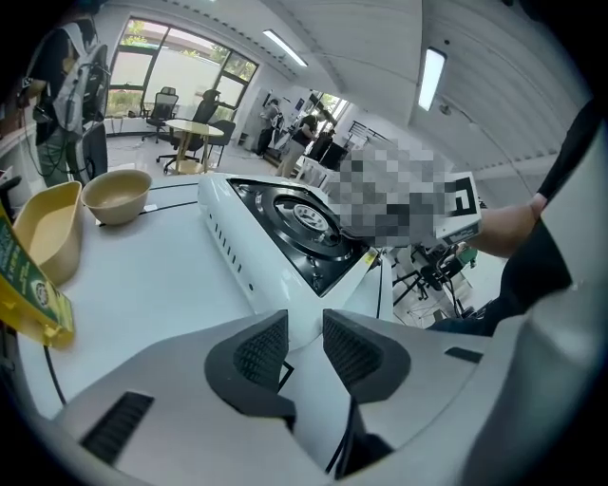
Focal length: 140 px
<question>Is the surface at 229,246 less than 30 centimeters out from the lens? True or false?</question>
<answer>true</answer>
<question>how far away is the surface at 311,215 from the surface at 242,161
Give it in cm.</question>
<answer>approx. 353 centimeters</answer>
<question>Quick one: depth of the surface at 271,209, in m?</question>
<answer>approx. 0.20 meters</answer>
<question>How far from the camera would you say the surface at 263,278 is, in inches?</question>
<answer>approx. 5 inches</answer>
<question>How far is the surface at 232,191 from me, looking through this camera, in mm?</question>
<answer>approx. 173 millimeters</answer>
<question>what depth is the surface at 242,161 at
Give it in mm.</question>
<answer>approx. 2922 millimeters</answer>
